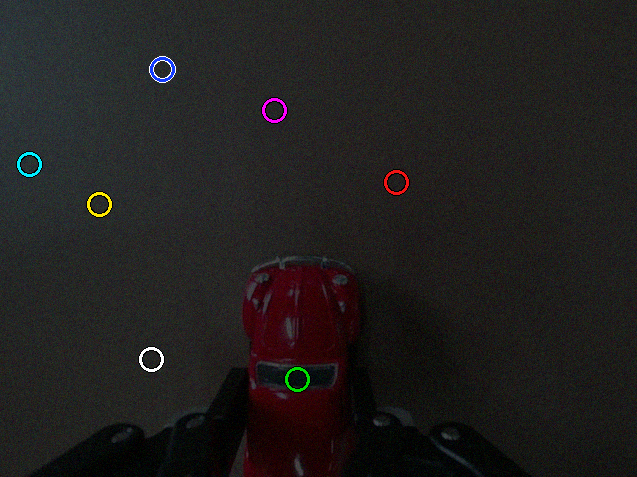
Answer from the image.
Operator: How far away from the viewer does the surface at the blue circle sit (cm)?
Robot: The surface at the blue circle appears at a camera distance of 16.6 cm.
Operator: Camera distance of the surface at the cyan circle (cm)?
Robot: From where the picture was taken, the surface at the cyan circle is about 16.7 cm away.
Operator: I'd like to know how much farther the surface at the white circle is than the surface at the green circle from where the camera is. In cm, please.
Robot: Relative to the surface at the green circle, the surface at the white circle is further back by 4.5 cm.
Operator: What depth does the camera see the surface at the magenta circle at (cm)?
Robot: The range from the camera to the surface at the magenta circle is 16.5 cm.
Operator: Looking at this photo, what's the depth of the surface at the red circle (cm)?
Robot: From the viewpoint of this photo, the surface at the red circle is 16.5 cm away.
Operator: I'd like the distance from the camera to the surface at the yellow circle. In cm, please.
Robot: The camera sees the surface at the yellow circle at a depth of 16.8 cm.
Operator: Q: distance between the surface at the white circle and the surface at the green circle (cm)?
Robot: A string stretched from the surface at the white circle to the surface at the green circle would measure 8.1 cm.
